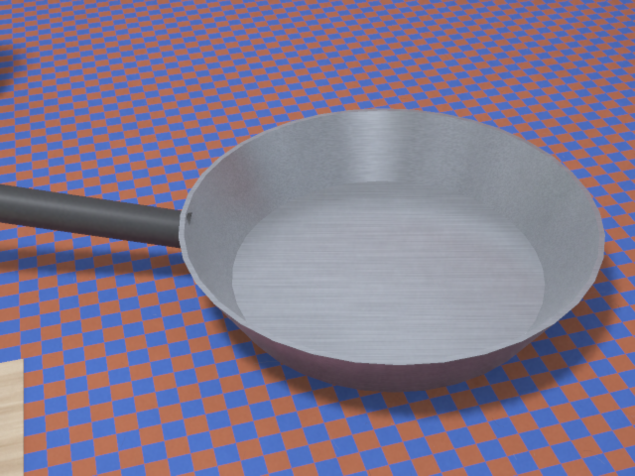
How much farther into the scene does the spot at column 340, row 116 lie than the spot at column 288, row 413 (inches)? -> About 6 in
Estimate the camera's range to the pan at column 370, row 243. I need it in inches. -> About 22 in
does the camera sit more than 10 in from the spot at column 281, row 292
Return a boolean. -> True
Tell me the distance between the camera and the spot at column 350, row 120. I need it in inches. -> About 24 in
